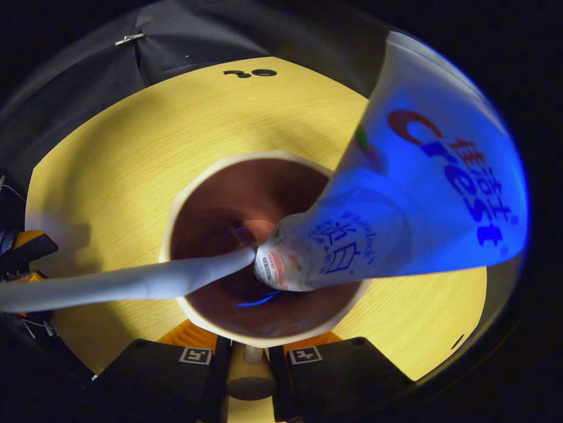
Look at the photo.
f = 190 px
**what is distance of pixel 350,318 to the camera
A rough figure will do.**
0.15 m.

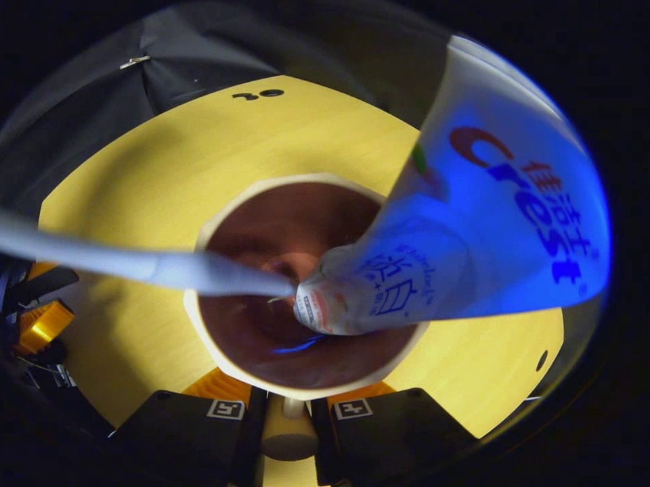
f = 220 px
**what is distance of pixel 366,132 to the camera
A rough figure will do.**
0.30 m.

